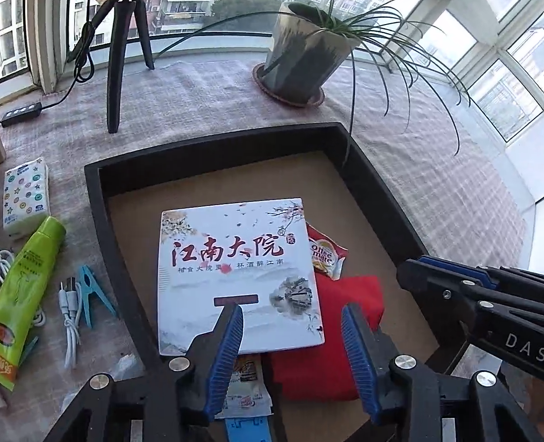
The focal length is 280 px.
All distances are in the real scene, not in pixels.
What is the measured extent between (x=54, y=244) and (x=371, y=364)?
0.247m

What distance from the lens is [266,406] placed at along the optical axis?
0.190 m

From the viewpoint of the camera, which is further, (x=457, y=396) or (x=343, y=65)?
(x=343, y=65)

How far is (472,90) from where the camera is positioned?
1028 mm

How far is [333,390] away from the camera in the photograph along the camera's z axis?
7.76 inches

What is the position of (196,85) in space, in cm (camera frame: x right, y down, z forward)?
(-11.4, -20.0, 36.9)

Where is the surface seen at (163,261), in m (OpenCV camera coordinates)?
(-0.085, 0.030, 0.203)

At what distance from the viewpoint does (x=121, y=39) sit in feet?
0.727

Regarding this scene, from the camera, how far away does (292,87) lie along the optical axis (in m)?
0.394

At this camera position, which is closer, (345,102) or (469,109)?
(345,102)

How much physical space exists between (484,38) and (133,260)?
1407 mm

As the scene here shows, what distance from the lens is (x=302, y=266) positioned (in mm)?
207

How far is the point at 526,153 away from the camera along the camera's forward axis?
0.896m

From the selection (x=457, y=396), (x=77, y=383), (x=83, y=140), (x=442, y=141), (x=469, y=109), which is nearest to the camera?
(x=457, y=396)

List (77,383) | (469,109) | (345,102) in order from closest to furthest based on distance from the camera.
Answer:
1. (77,383)
2. (345,102)
3. (469,109)

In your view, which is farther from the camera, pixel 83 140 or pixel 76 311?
pixel 83 140

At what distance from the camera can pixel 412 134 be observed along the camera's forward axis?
0.543 meters

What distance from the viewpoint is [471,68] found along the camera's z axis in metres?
0.953

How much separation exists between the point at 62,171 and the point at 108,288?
5.69 inches

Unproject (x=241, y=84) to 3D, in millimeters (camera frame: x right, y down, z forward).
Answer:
(-51, -216, 405)

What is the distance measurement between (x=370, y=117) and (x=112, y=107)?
0.450 meters

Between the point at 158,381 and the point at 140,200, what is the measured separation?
0.735 ft

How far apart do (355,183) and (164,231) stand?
252 millimetres
